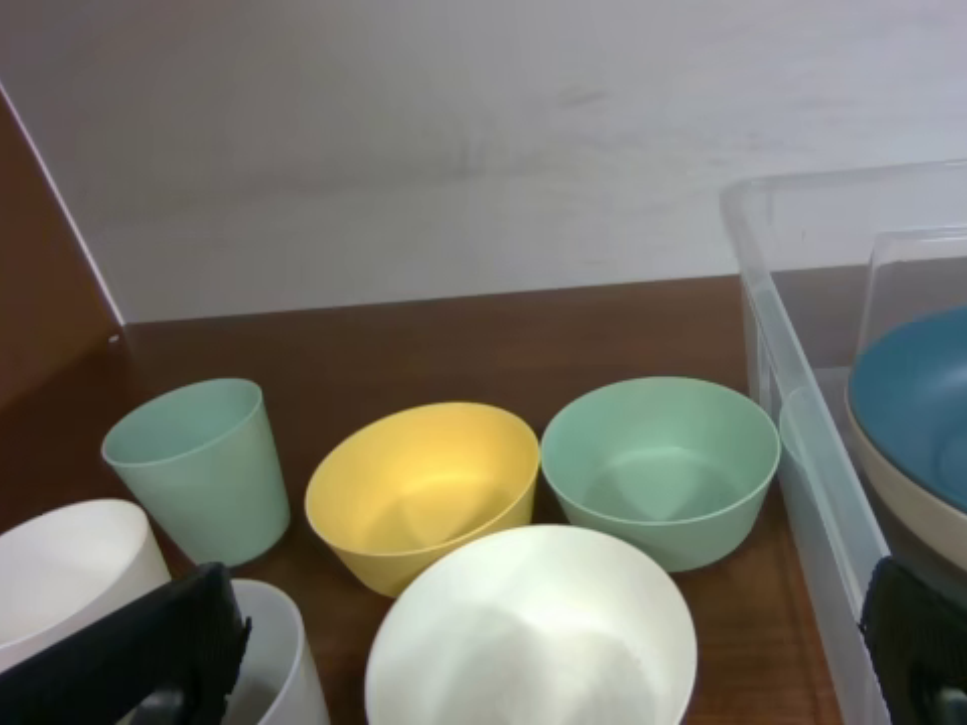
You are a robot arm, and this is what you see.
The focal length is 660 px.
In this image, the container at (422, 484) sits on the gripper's left.
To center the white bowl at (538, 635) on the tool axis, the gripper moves 1 centimetre to the left and 16 centimetres down.
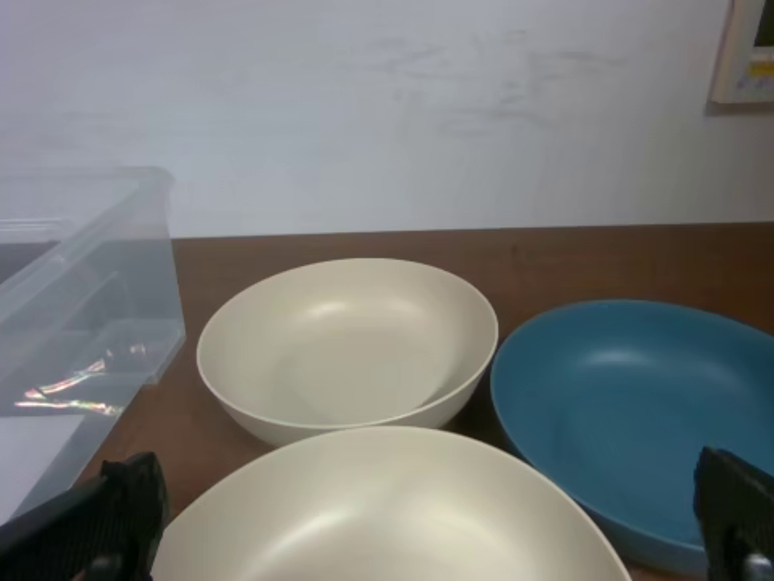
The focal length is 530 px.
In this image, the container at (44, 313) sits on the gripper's left.
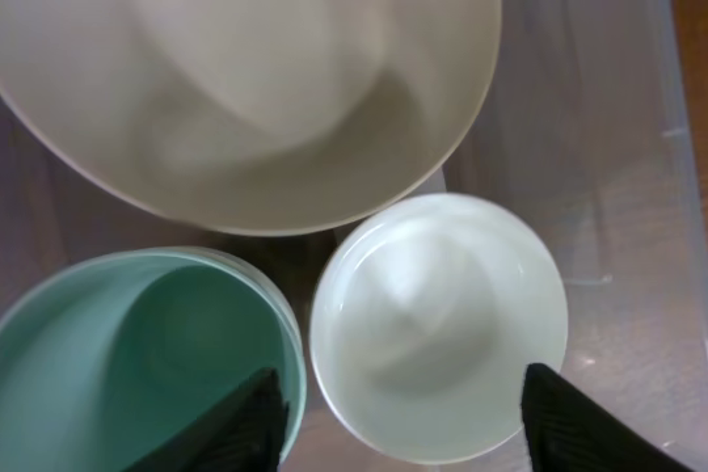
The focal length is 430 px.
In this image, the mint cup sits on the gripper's left.
